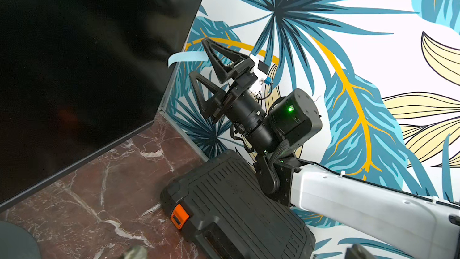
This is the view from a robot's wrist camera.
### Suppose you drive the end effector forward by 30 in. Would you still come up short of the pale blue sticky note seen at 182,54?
no

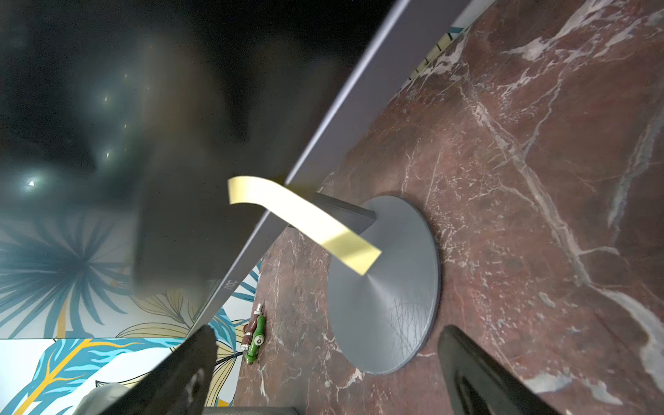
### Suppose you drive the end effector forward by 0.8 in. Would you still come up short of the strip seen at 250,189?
yes

